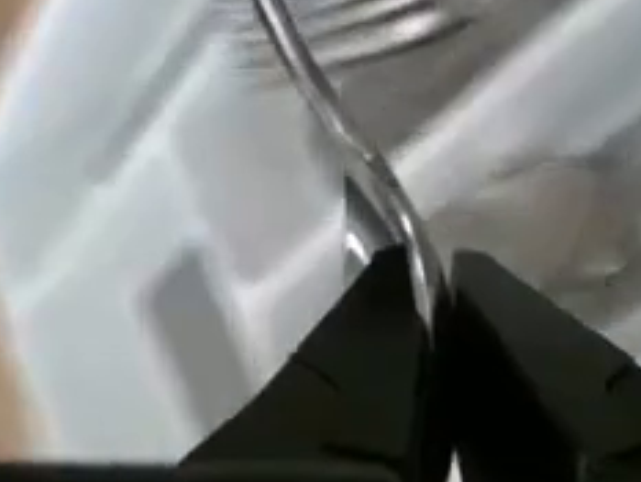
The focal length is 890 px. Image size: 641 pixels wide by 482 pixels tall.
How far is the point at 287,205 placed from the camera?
253mm

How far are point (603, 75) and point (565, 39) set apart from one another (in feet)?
0.043

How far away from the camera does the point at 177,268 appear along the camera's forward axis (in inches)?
12.84

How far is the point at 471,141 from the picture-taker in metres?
0.181

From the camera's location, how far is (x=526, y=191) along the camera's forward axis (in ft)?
0.624

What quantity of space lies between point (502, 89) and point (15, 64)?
0.610 ft

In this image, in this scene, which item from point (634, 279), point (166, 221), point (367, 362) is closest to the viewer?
point (367, 362)

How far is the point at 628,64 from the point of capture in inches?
6.60

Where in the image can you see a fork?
[287,34]

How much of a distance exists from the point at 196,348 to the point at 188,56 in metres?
0.106

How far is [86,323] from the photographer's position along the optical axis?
340 millimetres

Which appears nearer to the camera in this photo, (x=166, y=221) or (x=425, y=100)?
(x=425, y=100)

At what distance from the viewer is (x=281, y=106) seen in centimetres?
24.6

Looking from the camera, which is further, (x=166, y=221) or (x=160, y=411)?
(x=160, y=411)

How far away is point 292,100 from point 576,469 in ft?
0.626

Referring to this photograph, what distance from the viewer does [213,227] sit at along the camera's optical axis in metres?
0.245

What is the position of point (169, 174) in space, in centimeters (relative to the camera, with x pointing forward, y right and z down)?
(26.5, -4.5, -2.0)

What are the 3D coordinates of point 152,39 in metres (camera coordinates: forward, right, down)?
(0.298, -0.057, -0.068)
